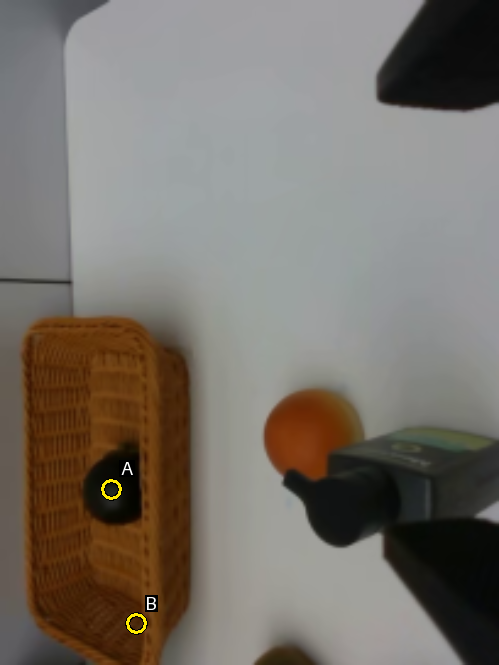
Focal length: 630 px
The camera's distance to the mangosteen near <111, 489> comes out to 53.3 cm.
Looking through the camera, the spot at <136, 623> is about 57.5 cm away.
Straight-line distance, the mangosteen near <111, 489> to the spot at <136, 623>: 13.8 cm.
